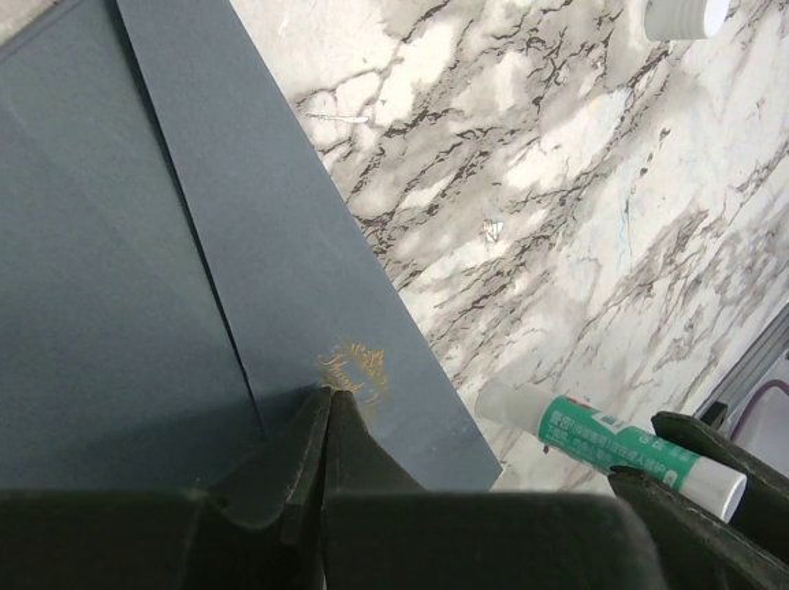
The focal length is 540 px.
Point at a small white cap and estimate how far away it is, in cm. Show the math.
Position in the image: (714, 485)
Endpoints: (703, 507), (726, 467)
Span in pixels = √((726 − 703)² + (507 − 467)²) = 46 px
Real span ≈ 1.4 cm
Distance = focal length × real span ÷ span in pixels = 540 × 1.4 ÷ 46 = 16.4 cm
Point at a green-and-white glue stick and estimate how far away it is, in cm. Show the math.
Position in the image: (599, 440)
Endpoints: (600, 468), (621, 421)
Span in pixels = √((621 − 600)² + (468 − 421)²) = 51 px
Real span ≈ 1.7 cm
Distance = focal length × real span ÷ span in pixels = 540 × 1.7 ÷ 51 = 18.0 cm
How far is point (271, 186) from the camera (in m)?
0.119
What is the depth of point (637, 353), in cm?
31.5
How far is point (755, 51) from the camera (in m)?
0.274
